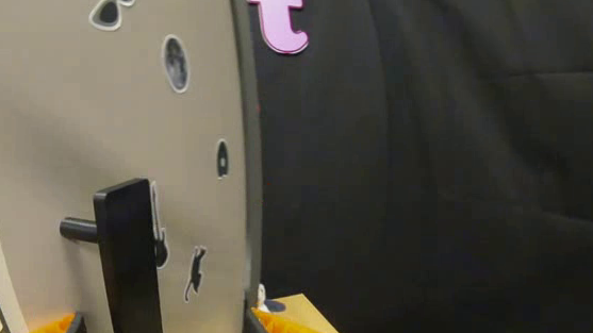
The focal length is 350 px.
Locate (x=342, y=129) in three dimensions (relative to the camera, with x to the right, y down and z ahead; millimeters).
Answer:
(147, -128, 1075)

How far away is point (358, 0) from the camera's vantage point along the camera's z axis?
1.079 meters

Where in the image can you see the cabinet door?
[75, 128]

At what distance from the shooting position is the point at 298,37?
99.4 centimetres

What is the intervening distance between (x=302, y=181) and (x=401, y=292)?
60.5cm

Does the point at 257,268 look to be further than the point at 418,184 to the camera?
No

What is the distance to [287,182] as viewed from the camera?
102.2 cm

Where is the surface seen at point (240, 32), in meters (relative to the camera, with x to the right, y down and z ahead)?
(-0.057, -0.187, 0.397)

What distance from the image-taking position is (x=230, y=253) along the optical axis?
371mm

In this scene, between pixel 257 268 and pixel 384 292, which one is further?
pixel 384 292

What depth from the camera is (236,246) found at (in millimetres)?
394

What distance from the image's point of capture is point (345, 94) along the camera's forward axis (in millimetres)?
1070

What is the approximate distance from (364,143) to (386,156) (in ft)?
0.347

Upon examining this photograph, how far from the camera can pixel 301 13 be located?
3.264 ft

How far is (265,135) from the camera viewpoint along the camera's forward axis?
3.221 feet

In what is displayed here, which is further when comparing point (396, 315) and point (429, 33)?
point (396, 315)

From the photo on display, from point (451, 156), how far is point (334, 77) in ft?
1.511

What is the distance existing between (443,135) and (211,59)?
916mm
